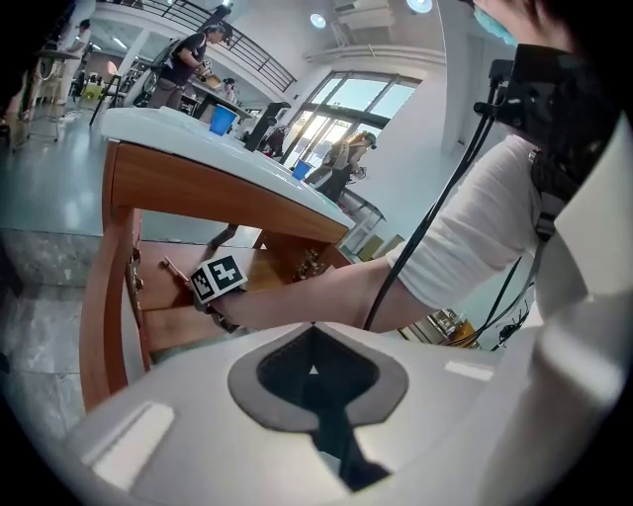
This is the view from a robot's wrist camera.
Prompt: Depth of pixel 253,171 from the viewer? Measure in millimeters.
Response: roughly 186 mm

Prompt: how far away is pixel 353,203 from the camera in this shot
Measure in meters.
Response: roughly 2.182 m

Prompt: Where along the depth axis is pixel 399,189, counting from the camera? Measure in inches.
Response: roughly 83.4 in

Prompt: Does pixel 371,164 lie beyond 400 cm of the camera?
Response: no

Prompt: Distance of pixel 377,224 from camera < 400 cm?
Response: yes

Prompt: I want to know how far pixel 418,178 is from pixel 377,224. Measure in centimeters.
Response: roughly 102.7 cm

